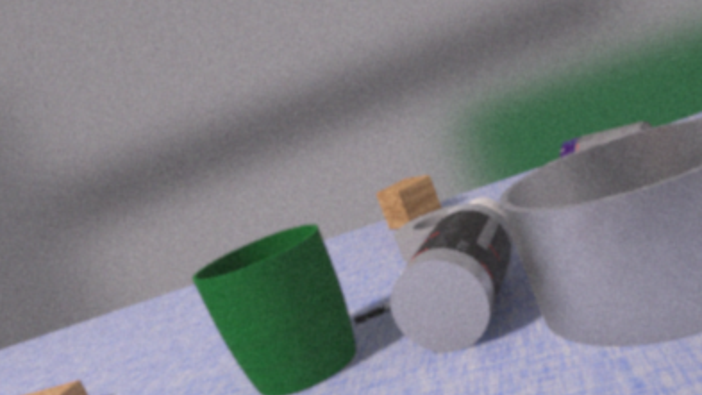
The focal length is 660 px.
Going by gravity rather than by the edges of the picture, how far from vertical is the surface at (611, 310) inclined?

3 deg.

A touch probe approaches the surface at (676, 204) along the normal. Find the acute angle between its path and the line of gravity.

88 deg.

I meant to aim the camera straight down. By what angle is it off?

82 deg.

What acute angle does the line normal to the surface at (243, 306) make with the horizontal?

1 deg.

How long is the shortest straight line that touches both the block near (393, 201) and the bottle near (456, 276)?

14.8 cm.

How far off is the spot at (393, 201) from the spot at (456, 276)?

28.5 cm.

